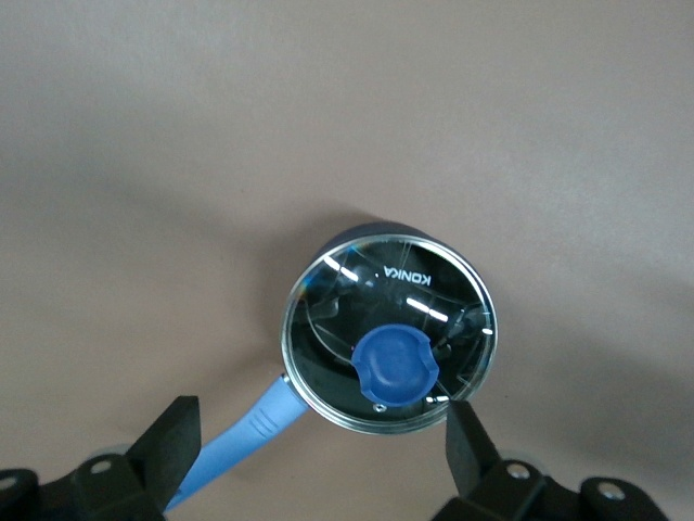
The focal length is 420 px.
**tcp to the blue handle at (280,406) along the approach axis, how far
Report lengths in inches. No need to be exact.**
7 in

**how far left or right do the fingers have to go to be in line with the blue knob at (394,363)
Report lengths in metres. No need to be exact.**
right by 0.04 m

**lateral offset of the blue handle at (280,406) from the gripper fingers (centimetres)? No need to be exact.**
left by 5 cm

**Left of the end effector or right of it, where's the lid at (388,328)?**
right

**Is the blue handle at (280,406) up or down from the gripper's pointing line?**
down

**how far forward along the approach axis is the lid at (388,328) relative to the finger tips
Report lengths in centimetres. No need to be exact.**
12 cm

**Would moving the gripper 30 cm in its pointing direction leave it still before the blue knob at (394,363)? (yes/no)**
no

